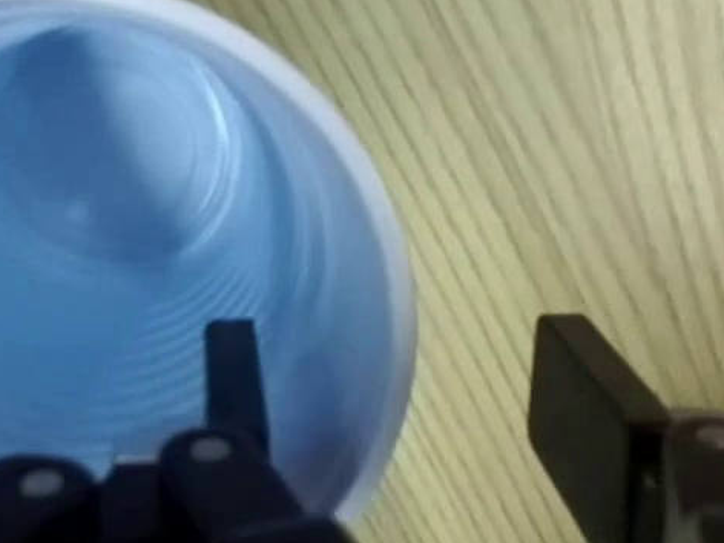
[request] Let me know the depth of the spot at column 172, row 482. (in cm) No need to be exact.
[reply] 12
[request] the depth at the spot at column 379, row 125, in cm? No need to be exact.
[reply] 25
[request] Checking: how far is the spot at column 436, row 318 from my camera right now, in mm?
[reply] 269
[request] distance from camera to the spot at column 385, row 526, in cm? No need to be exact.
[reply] 29
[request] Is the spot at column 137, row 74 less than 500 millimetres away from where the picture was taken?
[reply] Yes.
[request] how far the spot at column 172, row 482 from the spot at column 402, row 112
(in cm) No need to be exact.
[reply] 15
